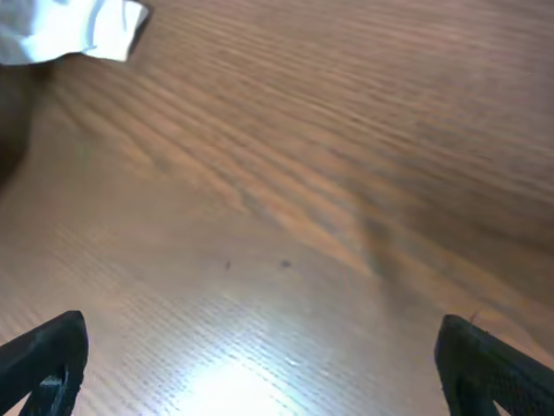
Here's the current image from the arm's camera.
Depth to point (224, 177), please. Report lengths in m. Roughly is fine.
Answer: 0.26 meters
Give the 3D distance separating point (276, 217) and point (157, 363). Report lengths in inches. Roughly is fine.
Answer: 5 inches
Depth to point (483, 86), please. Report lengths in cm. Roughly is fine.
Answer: 23 centimeters
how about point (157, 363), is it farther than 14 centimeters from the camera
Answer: yes
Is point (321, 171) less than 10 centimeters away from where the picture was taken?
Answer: no
